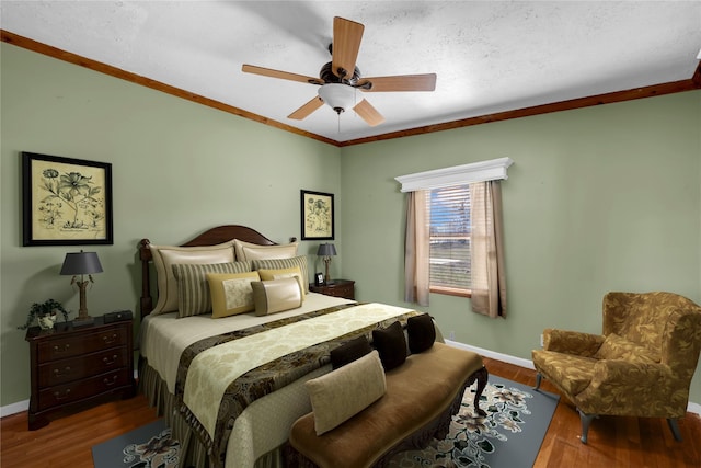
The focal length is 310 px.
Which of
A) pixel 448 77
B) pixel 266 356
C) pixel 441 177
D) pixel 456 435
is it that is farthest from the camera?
pixel 441 177

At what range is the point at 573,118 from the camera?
3129 millimetres

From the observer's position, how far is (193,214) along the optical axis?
3320 mm

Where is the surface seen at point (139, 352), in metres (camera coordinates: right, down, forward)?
(-1.93, 1.08, 2.88)

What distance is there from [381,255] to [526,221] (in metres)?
1.88

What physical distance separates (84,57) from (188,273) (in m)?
1.97

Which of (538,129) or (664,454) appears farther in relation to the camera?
(538,129)

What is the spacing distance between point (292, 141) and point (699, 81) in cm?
403

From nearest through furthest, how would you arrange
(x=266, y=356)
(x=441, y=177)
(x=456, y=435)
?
(x=266, y=356)
(x=456, y=435)
(x=441, y=177)

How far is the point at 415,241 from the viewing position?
412cm

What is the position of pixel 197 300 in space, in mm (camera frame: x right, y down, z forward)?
(-1320, 577, 2717)

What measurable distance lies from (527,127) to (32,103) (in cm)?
446

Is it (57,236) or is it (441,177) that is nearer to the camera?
(57,236)

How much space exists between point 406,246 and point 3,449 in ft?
12.8

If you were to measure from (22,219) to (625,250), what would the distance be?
5051mm

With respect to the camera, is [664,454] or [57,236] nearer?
[664,454]

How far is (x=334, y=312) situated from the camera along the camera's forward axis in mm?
2838

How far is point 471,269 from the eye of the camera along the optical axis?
12.1 ft

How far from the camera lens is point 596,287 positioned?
3023mm

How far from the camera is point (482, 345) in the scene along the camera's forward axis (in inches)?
144

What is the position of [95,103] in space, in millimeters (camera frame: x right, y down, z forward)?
(-2190, -1121, 2705)

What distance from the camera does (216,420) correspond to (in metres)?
1.56

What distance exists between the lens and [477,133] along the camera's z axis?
12.2 feet
